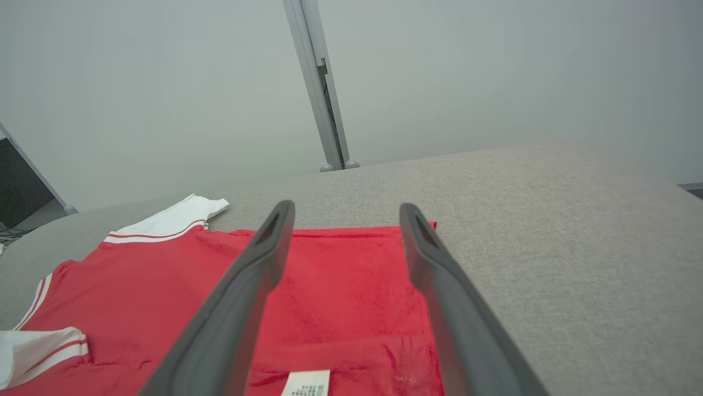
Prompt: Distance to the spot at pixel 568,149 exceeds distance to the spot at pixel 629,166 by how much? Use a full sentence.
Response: Seen from the camera, the spot at pixel 568,149 lies further off than the spot at pixel 629,166 by about 2.2 inches.

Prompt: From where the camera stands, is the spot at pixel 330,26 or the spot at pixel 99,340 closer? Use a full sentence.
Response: In the comparison between the spot at pixel 330,26 and the spot at pixel 99,340, the closer to the camera is the spot at pixel 99,340.

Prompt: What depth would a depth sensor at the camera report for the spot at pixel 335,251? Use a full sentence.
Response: The spot at pixel 335,251 is at a depth of 9.9 inches.

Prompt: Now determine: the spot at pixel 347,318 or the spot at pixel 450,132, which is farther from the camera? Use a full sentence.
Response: Of the spot at pixel 347,318 and the spot at pixel 450,132, the one sitting further away is the spot at pixel 450,132.

